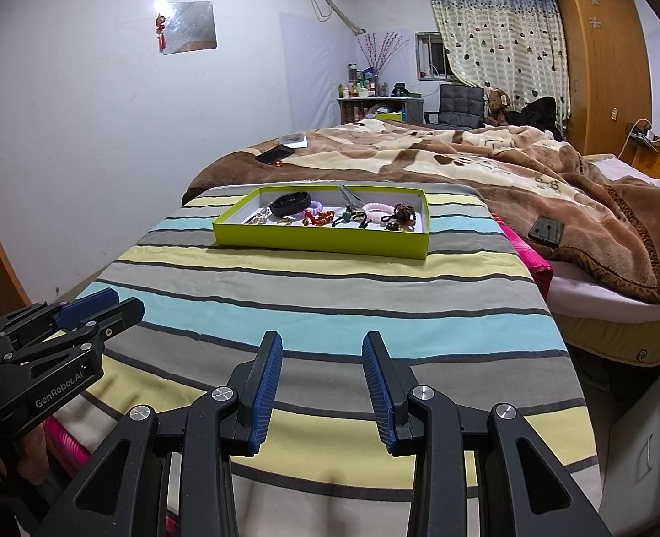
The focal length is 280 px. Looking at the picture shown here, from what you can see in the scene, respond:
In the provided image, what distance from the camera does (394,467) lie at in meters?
0.13

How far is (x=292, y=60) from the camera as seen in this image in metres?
1.82

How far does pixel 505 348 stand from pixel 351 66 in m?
3.06

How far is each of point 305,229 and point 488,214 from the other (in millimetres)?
287

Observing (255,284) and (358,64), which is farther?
(358,64)

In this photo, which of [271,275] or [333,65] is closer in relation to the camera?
[271,275]

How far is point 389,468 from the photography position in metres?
0.13

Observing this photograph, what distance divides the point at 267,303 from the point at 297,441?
5.56 inches

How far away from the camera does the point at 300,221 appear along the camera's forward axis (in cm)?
40.6

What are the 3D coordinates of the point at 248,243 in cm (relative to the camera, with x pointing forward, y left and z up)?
(35.5, 10.6, 3.2)

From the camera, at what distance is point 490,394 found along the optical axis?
0.16 m

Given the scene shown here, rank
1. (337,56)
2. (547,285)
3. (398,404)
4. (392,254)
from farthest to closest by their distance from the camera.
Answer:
(337,56) > (547,285) > (392,254) > (398,404)

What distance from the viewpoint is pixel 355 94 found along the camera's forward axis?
241.3 cm

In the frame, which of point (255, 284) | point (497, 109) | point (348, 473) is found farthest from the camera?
point (497, 109)

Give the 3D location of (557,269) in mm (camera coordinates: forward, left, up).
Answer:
(423, -452, -2)

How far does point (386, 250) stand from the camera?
1.012ft

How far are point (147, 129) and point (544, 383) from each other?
1.80m

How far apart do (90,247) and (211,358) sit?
5.006 feet

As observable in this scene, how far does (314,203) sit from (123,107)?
1.44m

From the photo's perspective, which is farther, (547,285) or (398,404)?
(547,285)

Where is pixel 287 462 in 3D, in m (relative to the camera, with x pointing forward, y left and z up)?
(0.135, 0.024, -0.114)

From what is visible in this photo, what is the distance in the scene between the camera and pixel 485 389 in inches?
6.40

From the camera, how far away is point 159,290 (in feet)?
0.95
